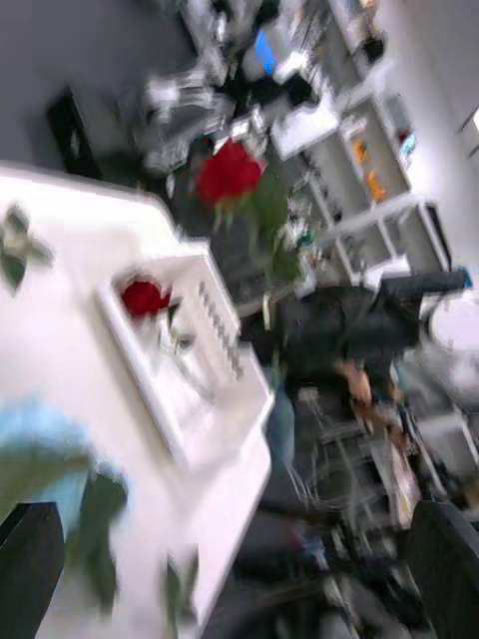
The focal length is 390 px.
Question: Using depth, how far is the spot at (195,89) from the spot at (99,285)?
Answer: Roughly 1.65 m

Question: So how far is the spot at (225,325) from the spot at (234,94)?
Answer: Roughly 1.55 m

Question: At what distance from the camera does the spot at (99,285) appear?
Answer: Roughly 0.61 m

